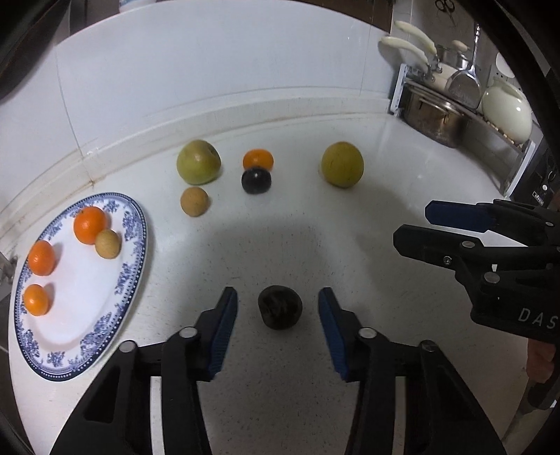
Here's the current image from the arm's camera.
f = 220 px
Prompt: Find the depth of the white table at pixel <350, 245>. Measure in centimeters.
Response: That's 17.9 cm.

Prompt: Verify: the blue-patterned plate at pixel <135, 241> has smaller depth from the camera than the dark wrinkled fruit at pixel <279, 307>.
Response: no

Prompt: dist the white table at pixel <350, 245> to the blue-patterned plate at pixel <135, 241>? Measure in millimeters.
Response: The distance is about 188 mm.

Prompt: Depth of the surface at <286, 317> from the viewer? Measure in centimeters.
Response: Its depth is about 11.9 cm.

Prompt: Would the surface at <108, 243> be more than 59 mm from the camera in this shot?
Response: yes

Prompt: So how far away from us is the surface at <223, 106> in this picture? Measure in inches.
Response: It's roughly 11.5 in from the lens.

